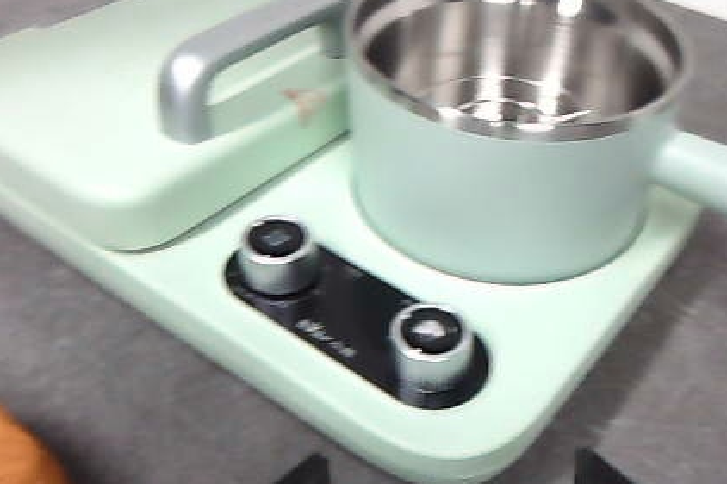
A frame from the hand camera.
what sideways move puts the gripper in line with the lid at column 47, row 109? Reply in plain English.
The left/right displacement of the lid at column 47, row 109 relative to the tool tip is 19.6 cm left.

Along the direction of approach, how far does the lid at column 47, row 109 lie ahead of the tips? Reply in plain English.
Moving straight along its axis, the tool tip reaches the level of the lid at column 47, row 109 after 28.2 cm.

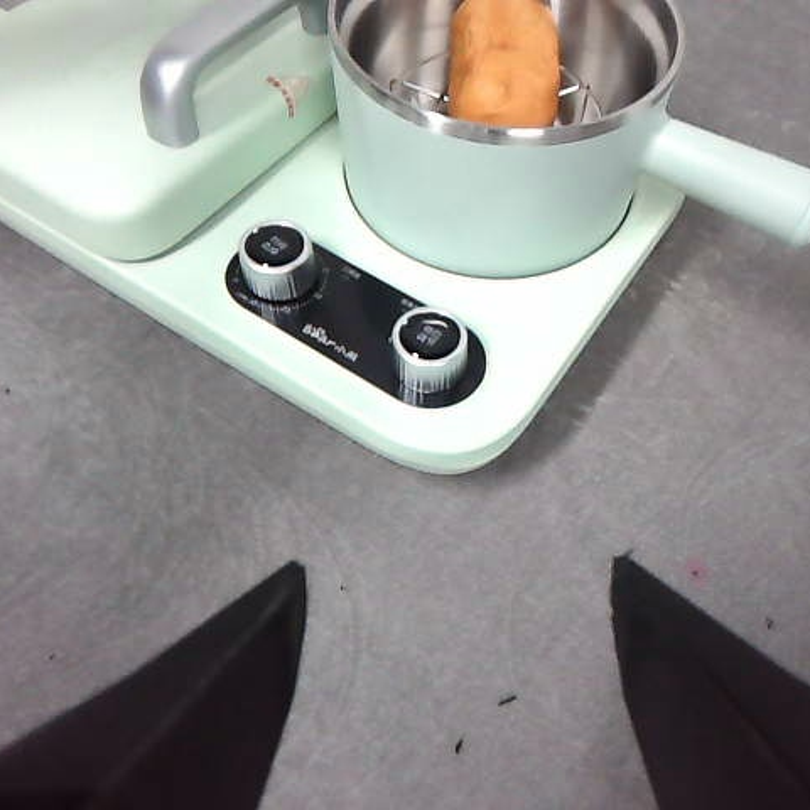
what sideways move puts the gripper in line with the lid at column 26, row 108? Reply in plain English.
The left/right displacement of the lid at column 26, row 108 relative to the tool tip is 20.6 cm left.

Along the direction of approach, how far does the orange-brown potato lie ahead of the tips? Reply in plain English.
Moving straight along its axis, the tool tip reaches the level of the orange-brown potato after 26.6 cm.

